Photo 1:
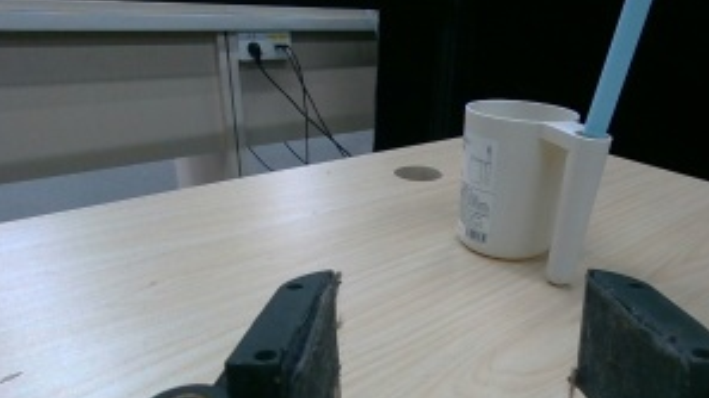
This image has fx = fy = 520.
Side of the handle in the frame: right.
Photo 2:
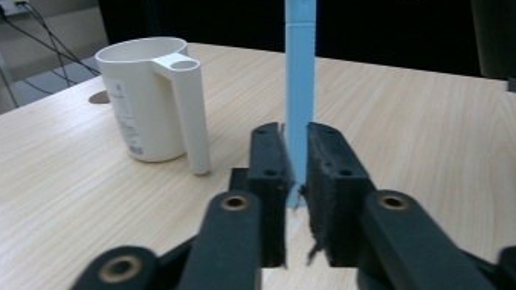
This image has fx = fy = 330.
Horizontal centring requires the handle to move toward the right.
